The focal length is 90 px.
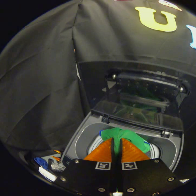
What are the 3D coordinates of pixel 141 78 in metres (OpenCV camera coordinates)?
(0.084, -0.047, 0.160)

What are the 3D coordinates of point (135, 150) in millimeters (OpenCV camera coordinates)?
(42, 76, 84)

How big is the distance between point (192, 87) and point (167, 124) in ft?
0.511

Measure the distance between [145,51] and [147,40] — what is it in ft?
0.333

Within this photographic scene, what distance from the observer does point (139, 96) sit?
0.191 meters

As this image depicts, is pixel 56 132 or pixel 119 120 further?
pixel 56 132

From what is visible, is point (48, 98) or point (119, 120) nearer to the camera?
point (119, 120)

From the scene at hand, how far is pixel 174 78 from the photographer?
0.119 metres

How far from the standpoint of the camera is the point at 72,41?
0.502 m

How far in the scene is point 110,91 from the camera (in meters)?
0.228

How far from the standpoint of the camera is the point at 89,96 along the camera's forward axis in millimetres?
286

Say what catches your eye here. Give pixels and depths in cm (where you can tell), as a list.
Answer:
- dark see-through lid [139, 92]
- washing machine [78, 139]: 27.7 cm
- green garment [133, 137]

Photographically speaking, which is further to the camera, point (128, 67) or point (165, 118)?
point (165, 118)

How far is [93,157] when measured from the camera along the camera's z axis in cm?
8.0

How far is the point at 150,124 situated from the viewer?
23.3cm

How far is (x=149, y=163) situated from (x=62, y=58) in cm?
68.3

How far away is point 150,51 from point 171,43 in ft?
0.633

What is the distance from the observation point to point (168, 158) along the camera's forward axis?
15.6cm
